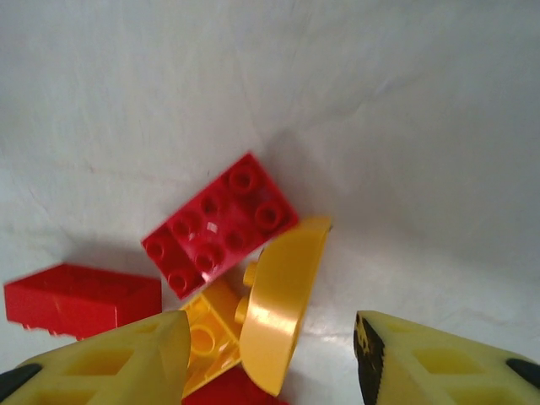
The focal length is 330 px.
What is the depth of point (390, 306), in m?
0.135
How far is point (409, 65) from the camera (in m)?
0.121
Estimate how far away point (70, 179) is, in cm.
17.2
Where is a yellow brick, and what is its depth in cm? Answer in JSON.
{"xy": [207, 338], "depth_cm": 13.7}
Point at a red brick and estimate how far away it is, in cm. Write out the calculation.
Location: (221, 223)
Opposite edges: (194, 196), (240, 260)
Span in the image = √((240 − 194)² + (260 − 196)²) = 79 px
Physical span ≈ 3.1 cm
Distance from the camera = focal length × physical span / span in the image = 330 × 3.1 / 79 = 12.9 cm
